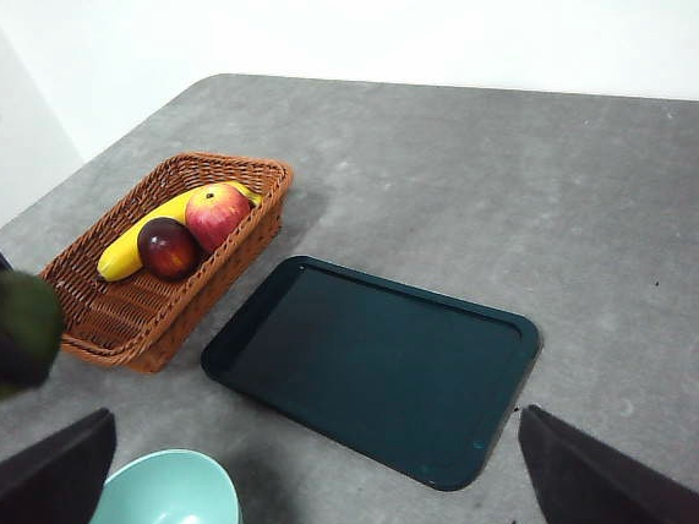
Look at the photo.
Prompt: Do you need to move left to be aligned with the dark tray @ (375,369)? Reply YES or NO.
Response: NO

Prompt: How much reach is still needed along the approach axis to get level with the dark tray @ (375,369)? No need to be exact. Tell me briefly.
Response: Roughly 31 cm.

